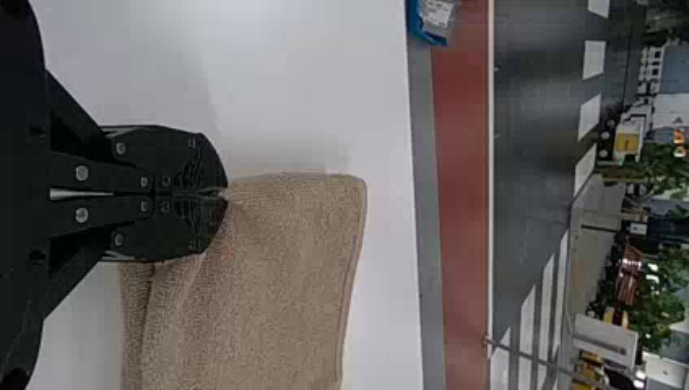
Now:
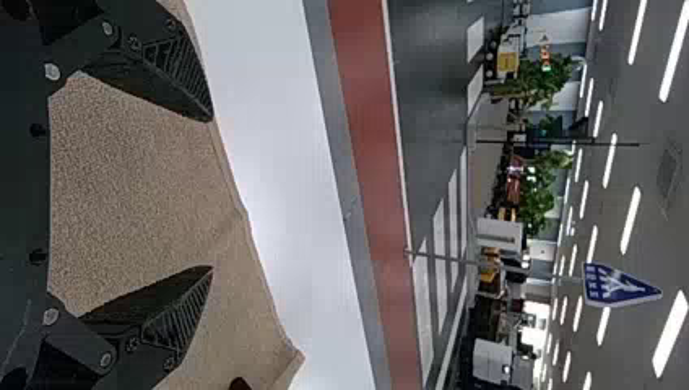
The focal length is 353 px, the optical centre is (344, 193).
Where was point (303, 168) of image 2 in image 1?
[382, 273]
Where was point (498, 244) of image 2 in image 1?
[602, 351]
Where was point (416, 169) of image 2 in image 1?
[507, 249]
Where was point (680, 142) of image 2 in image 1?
out of view
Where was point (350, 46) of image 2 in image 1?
[450, 117]
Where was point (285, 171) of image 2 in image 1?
[362, 277]
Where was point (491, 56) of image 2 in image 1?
[607, 135]
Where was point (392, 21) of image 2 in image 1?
[497, 96]
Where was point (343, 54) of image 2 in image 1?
[442, 125]
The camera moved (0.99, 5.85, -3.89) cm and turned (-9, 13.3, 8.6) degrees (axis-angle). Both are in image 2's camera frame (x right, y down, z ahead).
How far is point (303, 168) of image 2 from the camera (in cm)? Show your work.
Match in image 1: (382, 273)
Lens distortion: small
Without the rotation = (382, 273) rotated by (9, -13.3, -8.6) degrees = (307, 216)
Disparity in y = 216 - 168 = 48 px
Pixels from centre = 216 - 193 = 23 px
Depth = (focal length * move down - pixels from centre * move ahead) / disparity = (353 * 5.85 - 23 * (-3.89)) / 48 = (2065.05 - (-89.47)) / 48 = 2154.52 / 48 = 44.9 cm
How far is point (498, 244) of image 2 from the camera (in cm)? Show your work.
Match in image 1: (602, 351)
Lens distortion: small
Without the rotation = (602, 351) rotated by (9, -13.3, -8.6) degrees = (498, 246)
Disparity in y = 246 - 244 = 2 px, too small to triangulate
Depth by eye: about 727.9 cm
